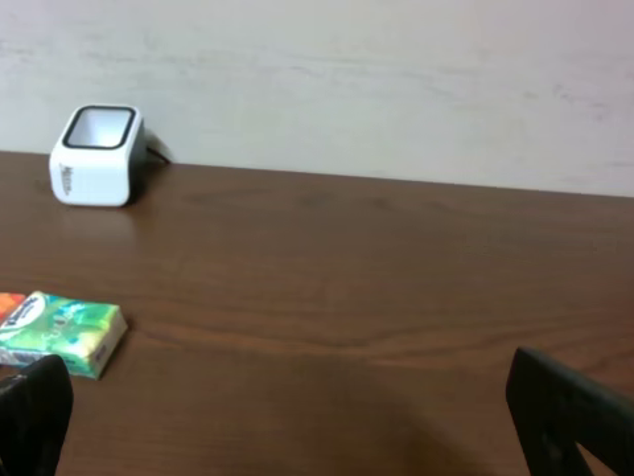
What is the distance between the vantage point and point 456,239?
1.574ft

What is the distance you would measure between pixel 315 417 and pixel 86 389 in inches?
5.96

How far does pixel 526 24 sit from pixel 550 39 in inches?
1.36

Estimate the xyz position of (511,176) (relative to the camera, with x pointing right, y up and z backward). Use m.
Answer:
(0.263, 0.083, -0.602)

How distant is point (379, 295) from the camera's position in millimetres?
386

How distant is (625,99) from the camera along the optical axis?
55.1cm

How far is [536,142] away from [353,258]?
0.32 m

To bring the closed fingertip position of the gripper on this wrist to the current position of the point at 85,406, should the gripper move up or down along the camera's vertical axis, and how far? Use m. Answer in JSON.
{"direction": "down", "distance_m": 0.073}

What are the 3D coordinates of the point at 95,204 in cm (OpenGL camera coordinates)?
(-25.5, 3.9, -47.4)

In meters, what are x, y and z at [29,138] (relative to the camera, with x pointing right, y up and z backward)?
(-0.405, 0.141, -0.568)

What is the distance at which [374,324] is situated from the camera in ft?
1.16

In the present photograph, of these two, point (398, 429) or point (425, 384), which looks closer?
point (398, 429)

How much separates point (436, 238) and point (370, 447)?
270mm

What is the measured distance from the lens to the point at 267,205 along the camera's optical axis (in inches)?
20.05

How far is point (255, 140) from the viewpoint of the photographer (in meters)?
0.57

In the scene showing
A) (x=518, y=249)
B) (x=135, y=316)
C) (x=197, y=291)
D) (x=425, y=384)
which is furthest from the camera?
(x=518, y=249)

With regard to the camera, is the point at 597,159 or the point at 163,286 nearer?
the point at 163,286

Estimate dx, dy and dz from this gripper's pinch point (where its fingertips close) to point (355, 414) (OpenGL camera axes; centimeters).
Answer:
(3.3, -7.9, -18.4)

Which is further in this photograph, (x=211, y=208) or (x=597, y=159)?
(x=597, y=159)

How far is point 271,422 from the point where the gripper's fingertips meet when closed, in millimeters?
191

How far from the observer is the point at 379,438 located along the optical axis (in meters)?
0.27

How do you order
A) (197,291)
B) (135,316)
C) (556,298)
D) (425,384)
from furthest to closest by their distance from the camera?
(556,298), (197,291), (135,316), (425,384)

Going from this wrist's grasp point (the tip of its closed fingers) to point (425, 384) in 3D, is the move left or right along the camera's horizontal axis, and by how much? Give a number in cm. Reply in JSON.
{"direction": "right", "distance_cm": 8.3}

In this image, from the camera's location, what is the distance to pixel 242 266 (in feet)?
1.32

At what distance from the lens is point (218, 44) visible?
0.51m

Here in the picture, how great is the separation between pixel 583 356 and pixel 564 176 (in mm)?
338

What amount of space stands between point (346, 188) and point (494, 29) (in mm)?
248
